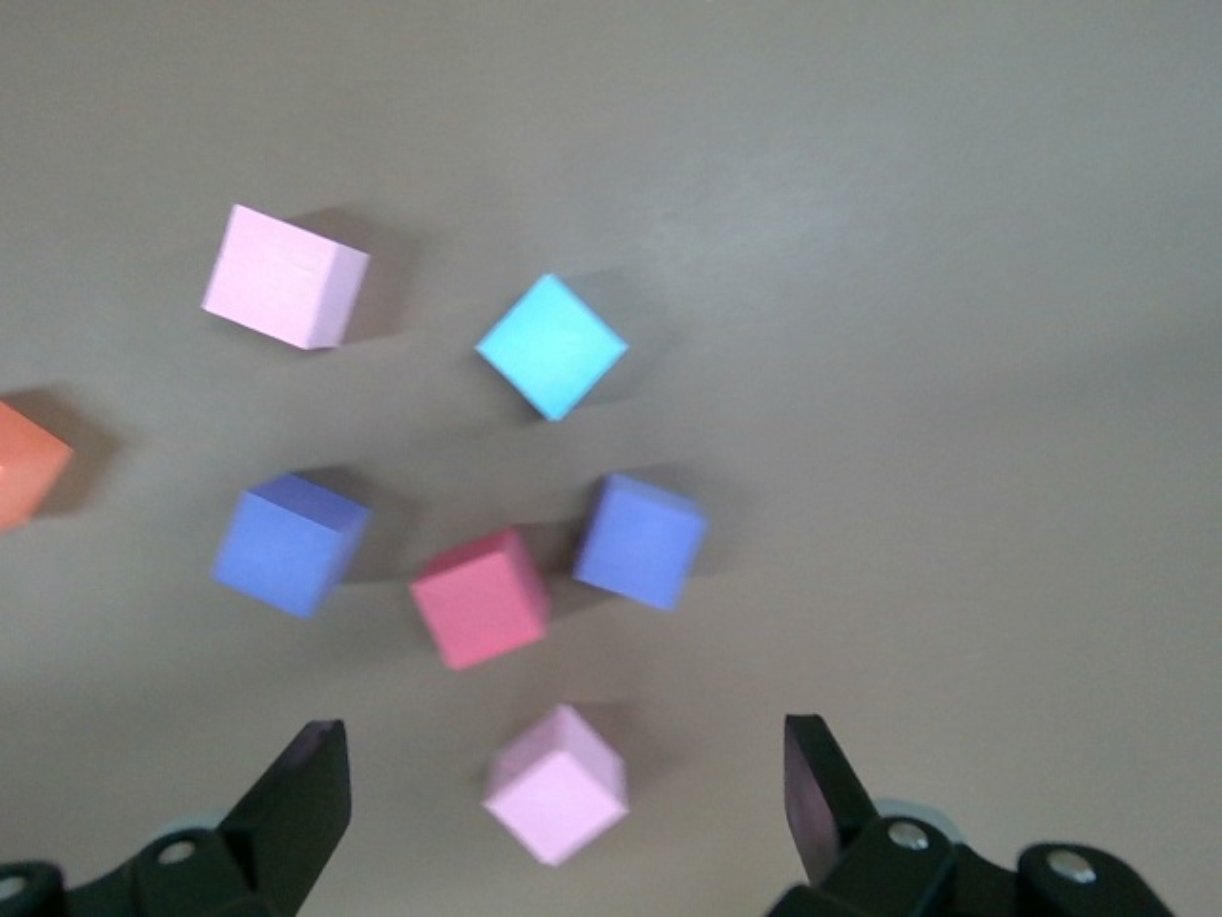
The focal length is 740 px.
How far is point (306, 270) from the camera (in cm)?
40.8
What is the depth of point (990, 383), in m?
0.48
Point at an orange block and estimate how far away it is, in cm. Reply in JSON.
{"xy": [35, 457], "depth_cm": 45.4}
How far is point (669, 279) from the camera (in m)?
0.47
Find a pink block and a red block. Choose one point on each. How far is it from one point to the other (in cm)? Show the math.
Pink block: at (287, 281), depth ≈ 40.8 cm
Red block: at (482, 597), depth ≈ 44.4 cm
Offset in the image plane ≈ 20.8 cm
Depth offset = 44.4 - 40.8 = 3.6 cm
Distance = √(offset in the image plane² + depth offset²) = √(20.8² + 3.6²) = 21.1 cm
